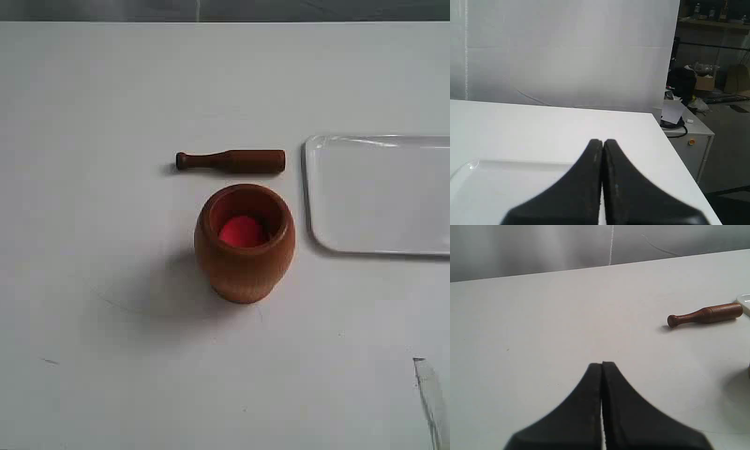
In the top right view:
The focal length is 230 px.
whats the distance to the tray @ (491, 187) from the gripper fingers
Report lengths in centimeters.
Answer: The fingertips are 33.4 cm from the tray @ (491, 187).
